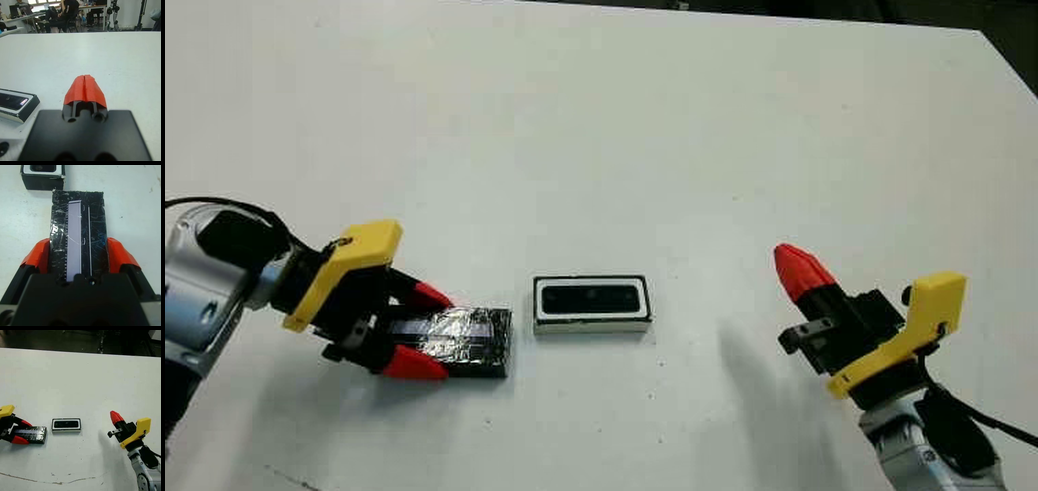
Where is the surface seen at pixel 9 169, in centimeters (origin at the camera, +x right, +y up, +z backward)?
(-9.7, 10.5, -14.5)

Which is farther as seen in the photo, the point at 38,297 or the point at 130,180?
the point at 130,180

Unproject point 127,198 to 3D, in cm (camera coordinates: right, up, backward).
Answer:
(6.8, 6.8, -15.8)

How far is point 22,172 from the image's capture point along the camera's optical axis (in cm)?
11.7

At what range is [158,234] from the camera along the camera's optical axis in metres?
0.15

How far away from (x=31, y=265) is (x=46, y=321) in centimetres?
4.5

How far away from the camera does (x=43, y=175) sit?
0.395 feet

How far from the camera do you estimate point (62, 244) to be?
0.10 metres

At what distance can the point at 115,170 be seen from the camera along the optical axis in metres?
0.17

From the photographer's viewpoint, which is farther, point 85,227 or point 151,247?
point 151,247

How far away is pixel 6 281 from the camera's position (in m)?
0.10

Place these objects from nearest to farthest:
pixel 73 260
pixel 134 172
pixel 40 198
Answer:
pixel 73 260 < pixel 40 198 < pixel 134 172

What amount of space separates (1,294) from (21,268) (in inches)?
2.22

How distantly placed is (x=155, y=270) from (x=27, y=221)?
6.57 inches

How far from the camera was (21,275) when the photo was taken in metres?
0.07

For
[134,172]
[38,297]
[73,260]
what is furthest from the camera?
[134,172]

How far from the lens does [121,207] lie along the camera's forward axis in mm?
151

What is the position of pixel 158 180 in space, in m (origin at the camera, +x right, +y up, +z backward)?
(0.129, 0.108, -0.178)

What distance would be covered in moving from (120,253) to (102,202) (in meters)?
0.06

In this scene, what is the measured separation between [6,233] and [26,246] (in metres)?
0.03

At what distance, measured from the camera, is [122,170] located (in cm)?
17.3

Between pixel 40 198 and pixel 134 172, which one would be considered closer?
pixel 40 198

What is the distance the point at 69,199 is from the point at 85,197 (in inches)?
0.71
